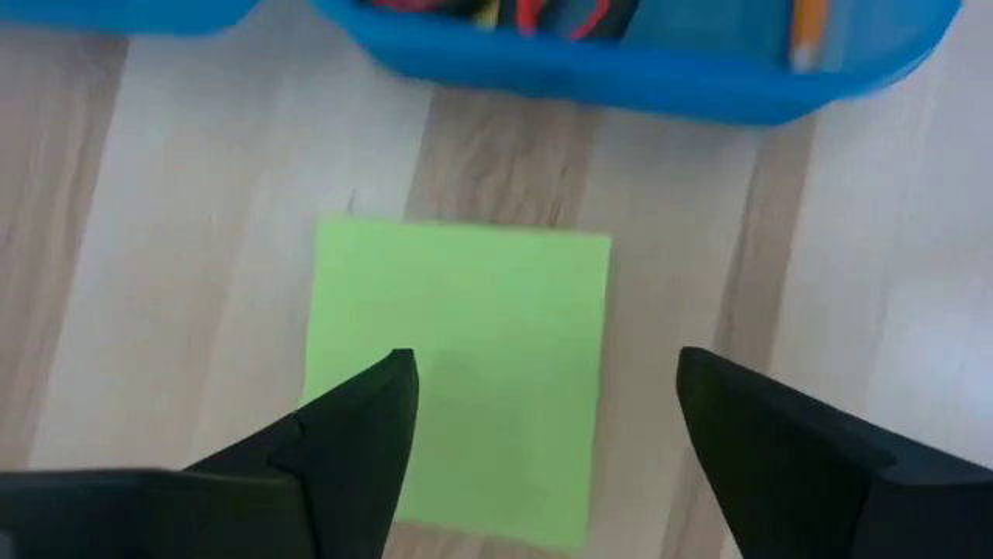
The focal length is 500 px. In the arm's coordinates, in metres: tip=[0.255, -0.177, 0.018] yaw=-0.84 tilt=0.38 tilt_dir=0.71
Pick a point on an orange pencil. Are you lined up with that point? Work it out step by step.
Orange pencil: at (812, 28)
Going straight down, the gripper lands at: (539, 360)
Gap right in the image ≈ 0.073 m
Gap up in the image ≈ 0.088 m
Image right, in the arm's axes = (cos(yaw), sin(yaw)) = (cos(-0.84), sin(-0.84)) = (0.667, -0.745)
Image up, in the arm's axes = (-sin(yaw), cos(yaw)) = (0.745, 0.667)
Move = gap right × image right + gap up × image up = 0.073 × (0.667, -0.745) + 0.088 × (0.745, 0.667) = (0.114, 0.004) m
New position = tip + move = (0.255, -0.177) + (0.114, 0.004) = (0.369, -0.173) m
Length of the move = √(0.114² + 0.004²) = 0.114 m
Lined up (within 0.02 m)? 0.114 ≥ 0.02, so no
